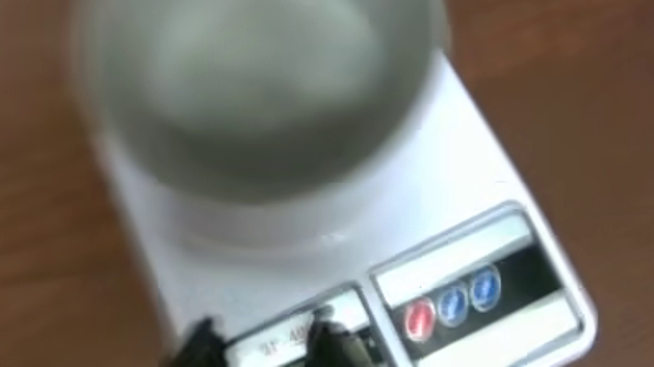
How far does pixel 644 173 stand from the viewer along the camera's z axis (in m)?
0.25

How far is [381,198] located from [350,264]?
2.9 cm

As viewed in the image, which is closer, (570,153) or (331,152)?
(331,152)

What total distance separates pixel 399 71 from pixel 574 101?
0.11m

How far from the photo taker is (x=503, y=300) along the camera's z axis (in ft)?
0.72

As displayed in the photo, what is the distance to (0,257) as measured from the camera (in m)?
0.24

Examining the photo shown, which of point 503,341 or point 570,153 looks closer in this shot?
point 503,341

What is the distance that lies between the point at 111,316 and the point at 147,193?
59mm

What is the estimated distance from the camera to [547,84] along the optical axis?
26.1 centimetres

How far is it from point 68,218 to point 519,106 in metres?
0.22

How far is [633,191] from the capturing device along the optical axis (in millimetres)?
249

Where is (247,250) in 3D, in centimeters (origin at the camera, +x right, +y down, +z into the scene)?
(-3.2, 2.7, 21.5)

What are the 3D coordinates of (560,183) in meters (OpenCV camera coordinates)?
(0.102, 0.000, 0.249)

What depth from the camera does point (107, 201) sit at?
0.24 metres

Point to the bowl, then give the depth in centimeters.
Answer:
[261, 56], 21.9 centimeters

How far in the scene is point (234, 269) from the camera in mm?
214

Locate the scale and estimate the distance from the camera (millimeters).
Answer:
(486, 219), 223 millimeters

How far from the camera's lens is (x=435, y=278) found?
0.716ft
